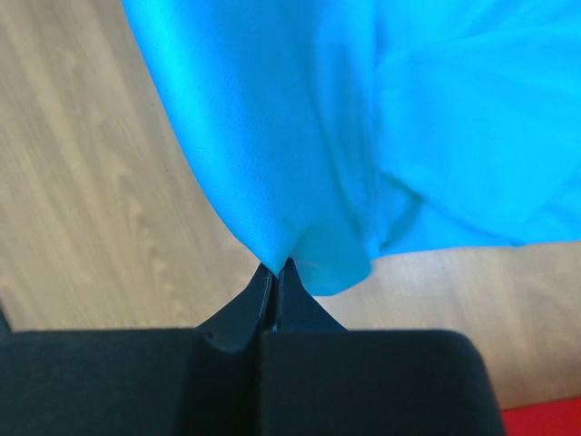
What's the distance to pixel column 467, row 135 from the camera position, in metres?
0.227 metres from the camera.
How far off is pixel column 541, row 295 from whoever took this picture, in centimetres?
Its depth is about 24.5 centimetres.
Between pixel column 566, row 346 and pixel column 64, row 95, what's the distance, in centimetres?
Best guess: 42.7 centimetres.
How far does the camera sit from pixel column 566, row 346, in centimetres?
Estimated at 24.8 centimetres.
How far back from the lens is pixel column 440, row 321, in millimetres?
Maybe 263 millimetres.
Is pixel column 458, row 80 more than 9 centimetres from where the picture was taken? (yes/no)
Yes
